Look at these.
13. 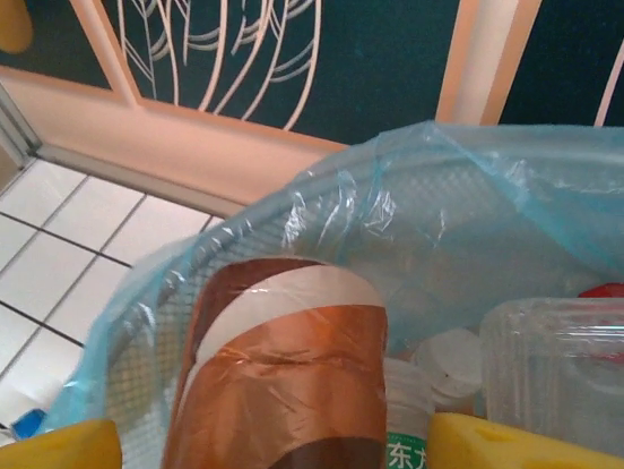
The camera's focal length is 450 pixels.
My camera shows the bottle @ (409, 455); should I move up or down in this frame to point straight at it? down
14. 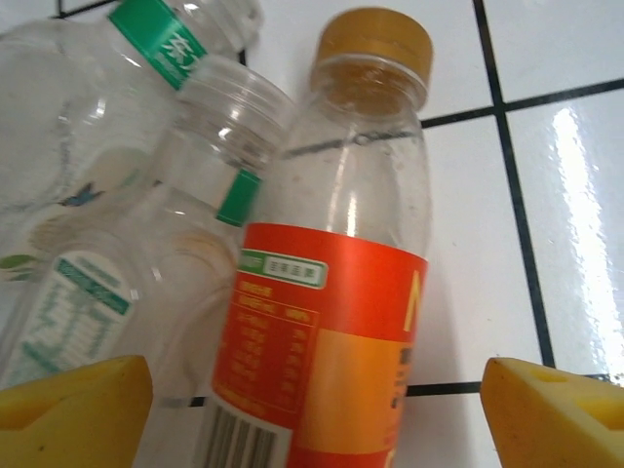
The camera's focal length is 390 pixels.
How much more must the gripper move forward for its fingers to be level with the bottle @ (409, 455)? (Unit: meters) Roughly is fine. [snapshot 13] 0.04
